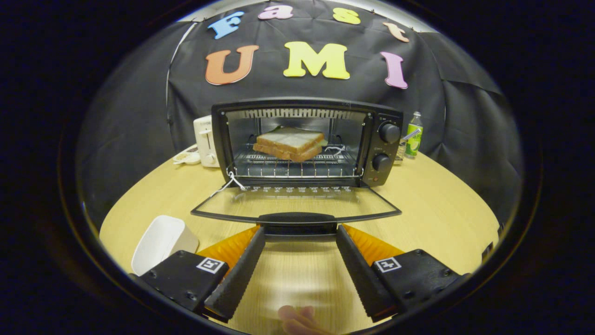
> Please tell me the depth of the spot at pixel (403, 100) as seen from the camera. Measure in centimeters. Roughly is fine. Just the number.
61
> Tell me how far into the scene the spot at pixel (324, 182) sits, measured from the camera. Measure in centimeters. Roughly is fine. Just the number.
28
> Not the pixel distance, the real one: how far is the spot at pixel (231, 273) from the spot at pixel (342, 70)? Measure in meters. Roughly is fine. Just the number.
0.88
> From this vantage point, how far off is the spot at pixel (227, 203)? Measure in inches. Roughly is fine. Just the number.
9
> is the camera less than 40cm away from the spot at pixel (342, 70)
No
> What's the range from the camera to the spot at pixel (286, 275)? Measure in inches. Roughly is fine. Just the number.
5
